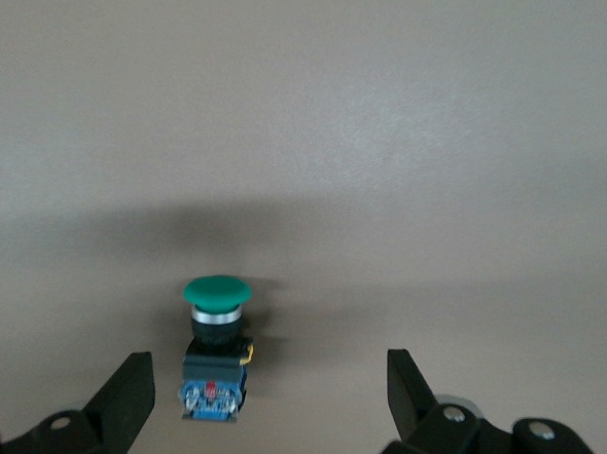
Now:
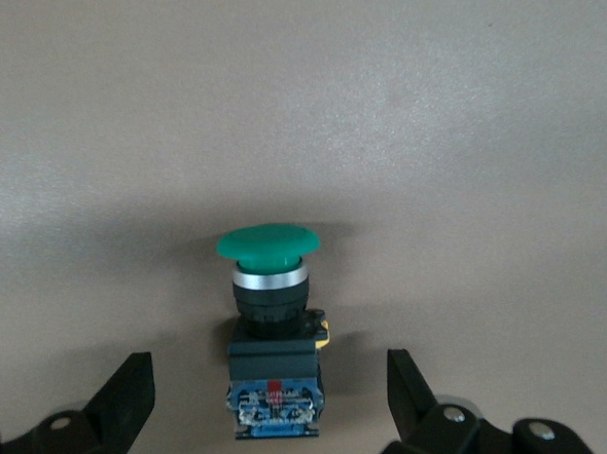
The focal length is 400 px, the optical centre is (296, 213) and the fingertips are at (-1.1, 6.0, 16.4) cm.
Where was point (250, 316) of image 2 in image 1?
[199, 339]
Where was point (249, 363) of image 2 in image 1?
[196, 370]
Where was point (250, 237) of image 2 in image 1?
[204, 287]
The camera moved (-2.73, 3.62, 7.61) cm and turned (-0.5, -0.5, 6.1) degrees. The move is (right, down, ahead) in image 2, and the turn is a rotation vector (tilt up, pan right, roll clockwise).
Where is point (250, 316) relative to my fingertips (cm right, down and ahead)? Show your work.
Same point in image 1: (199, 339)
Lens distortion: small
With the camera's turn undone = (199, 339) rotated by (0.5, 0.5, -6.1) degrees = (217, 344)
Parallax in x = 217 − 250 = -33 px
Pixels from centre = 217 − 296 = -79 px
Depth = (focal length × move right − pixels from centre × move ahead) ÷ parallax = (400 × (-2.73) − (-79) × 7.61) ÷ (-33) = (-1092 − (-601.19)) ÷ (-33) = -490.81 ÷ (-33) = 14.9 cm
Right of the camera = (x − centre x) × depth ÷ focal length = (250 − 296) × 14.9 ÷ 400 = -1.7 cm
Down from the camera = (y − centre y) × depth ÷ focal length = (316 − 213) × 14.9 ÷ 400 = 3.8 cm
Offset = (right, down, depth) − fingertips = (-1.7, 3.8, 14.9) − (-1.1, 6.0, 16.4) = (-0.6, -2.2, -1.5) cm
Between the fingers? no
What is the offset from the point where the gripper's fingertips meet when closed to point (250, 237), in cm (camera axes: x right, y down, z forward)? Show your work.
Same point in image 1: (204, 287)
Lens distortion: small
With the camera's turn undone = (204, 287) rotated by (0.5, 0.5, -6.1) degrees = (216, 292)
Parallax in y = 292 − 237 = 55 px
Pixels from centre = 292 − 213 = 79 px
Depth = (focal length × move down − pixels from centre × move ahead) ÷ parallax = (400 × 3.62 − 79 × 7.61) ÷ 55 = (1448 − 601.19) ÷ 55 = 846.81 ÷ 55 = 15.4 cm
Right of the camera = (x − centre x) × depth ÷ focal length = (250 − 296) × 15.4 ÷ 400 = -1.8 cm
Down from the camera = (y − centre y) × depth ÷ focal length = (237 − 213) × 15.4 ÷ 400 = 0.9 cm
Offset = (right, down, depth) − fingertips = (-1.8, 0.9, 15.4) − (-1.1, 6.0, 16.4) = (-0.7, -5.1, -1.0) cm
Between the fingers? no
